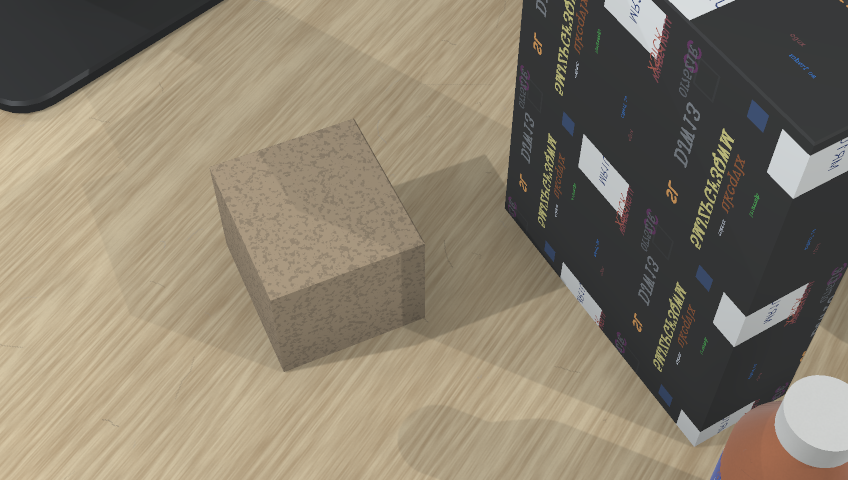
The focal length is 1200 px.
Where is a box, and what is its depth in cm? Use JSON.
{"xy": [321, 243], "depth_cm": 54.6}
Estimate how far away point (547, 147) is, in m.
0.560
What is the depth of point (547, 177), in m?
0.574
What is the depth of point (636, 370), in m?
0.576
